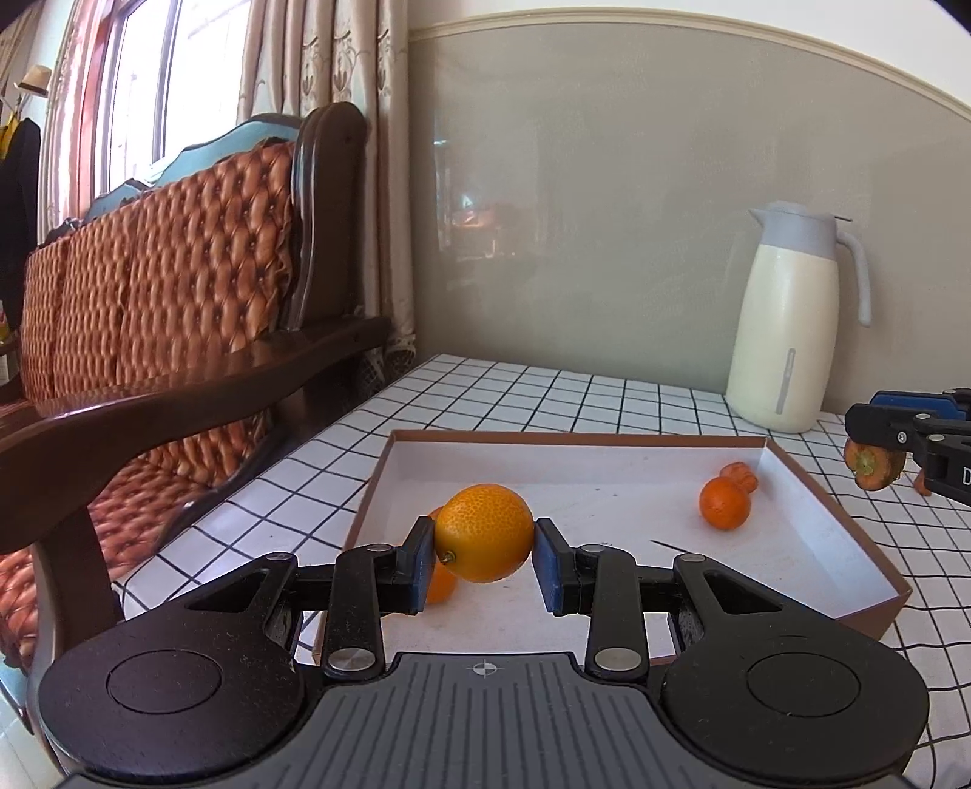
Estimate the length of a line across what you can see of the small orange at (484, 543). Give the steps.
True size ≈ 3.1 cm
Edge pixels: (484, 484), (484, 582)
Size in pixels = 582 − 484 = 98 px
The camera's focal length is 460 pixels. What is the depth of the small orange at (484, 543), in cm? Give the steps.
Depth = focal length × true size / size in pixels = 460 × 3.1 / 98 = 14.6 cm
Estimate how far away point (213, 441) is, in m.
0.598
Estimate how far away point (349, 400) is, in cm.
64.9
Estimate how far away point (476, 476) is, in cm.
36.0
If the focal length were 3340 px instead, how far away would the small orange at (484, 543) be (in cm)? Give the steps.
Depth = focal length × true size / size in pixels = 3340 × 3.1 / 98 = 105.7 cm
